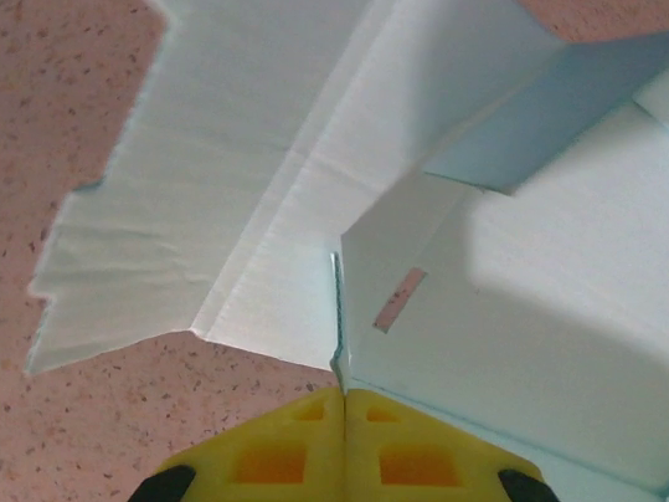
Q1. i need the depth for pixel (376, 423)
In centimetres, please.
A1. approximately 7.6 centimetres

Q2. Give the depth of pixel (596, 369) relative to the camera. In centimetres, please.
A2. approximately 15.9 centimetres

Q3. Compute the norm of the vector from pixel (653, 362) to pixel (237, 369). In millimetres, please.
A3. approximately 167 millimetres

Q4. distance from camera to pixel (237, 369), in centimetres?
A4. approximately 22.7 centimetres

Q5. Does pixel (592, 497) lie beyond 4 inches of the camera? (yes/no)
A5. yes

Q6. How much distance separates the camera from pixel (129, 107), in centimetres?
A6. approximately 21.4 centimetres

